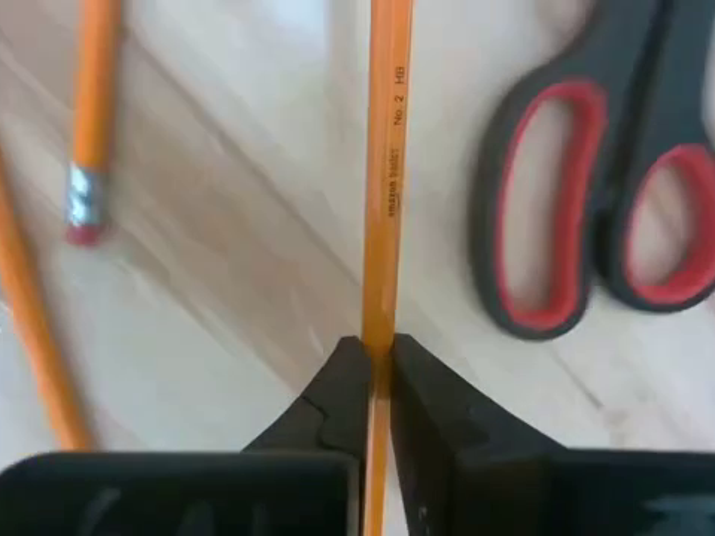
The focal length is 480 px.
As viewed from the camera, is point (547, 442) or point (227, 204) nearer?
point (547, 442)

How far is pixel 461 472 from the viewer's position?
0.057m

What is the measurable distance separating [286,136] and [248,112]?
11 millimetres

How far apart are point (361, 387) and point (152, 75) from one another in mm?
88

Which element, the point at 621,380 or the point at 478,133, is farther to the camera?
the point at 621,380

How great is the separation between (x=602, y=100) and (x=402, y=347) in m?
0.081

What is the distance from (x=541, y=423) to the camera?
15.4 cm

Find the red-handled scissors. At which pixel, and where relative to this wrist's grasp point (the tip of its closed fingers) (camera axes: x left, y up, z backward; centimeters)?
[621,179], offset (-6.6, 4.3, -2.2)

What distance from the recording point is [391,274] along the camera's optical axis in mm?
98

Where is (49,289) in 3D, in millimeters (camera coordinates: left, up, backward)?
(81, -6, -122)

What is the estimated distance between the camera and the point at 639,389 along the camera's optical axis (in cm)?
15.6

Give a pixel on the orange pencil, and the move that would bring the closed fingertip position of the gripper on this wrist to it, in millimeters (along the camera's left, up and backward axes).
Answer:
(382,194), offset (-1, 34, 15)

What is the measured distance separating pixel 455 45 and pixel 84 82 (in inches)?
3.48

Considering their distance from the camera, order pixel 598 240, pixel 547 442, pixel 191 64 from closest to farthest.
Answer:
1. pixel 547 442
2. pixel 191 64
3. pixel 598 240

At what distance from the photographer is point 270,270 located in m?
0.129

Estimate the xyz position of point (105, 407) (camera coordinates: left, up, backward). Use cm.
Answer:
(7.2, -4.0, -13.2)

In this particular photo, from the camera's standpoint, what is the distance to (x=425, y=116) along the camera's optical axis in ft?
0.407

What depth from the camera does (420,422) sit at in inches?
2.78

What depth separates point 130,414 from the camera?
0.440ft
